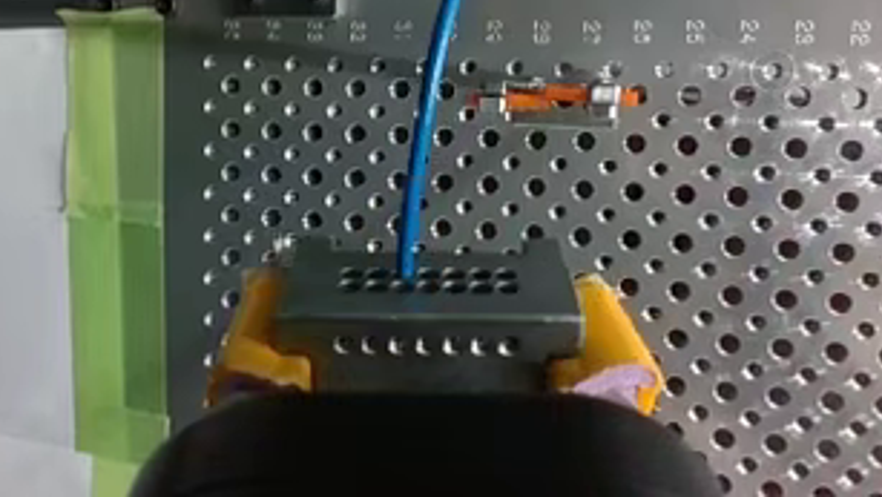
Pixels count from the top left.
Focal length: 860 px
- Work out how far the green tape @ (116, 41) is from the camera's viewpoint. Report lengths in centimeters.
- 40.5 centimetres.
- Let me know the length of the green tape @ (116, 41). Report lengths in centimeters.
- 21.6 centimetres.
